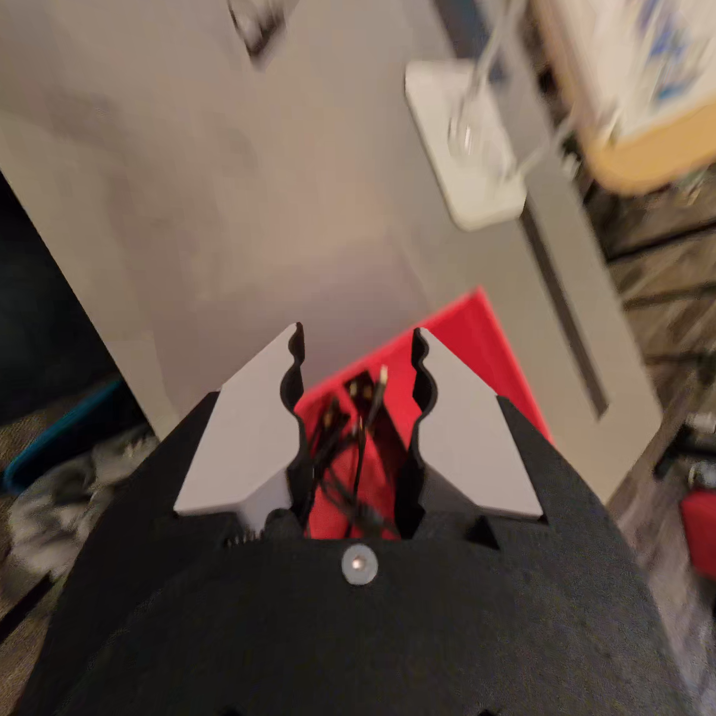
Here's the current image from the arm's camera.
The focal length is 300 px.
the surface at (137,248) distance from lens ... 272 millimeters
Distance (the surface at (621,471), the surface at (137,248)) ... 780 millimeters
depth of the surface at (525,235) ... 496 millimeters
the surface at (621,471) or the surface at (443,403) farther away ... the surface at (621,471)
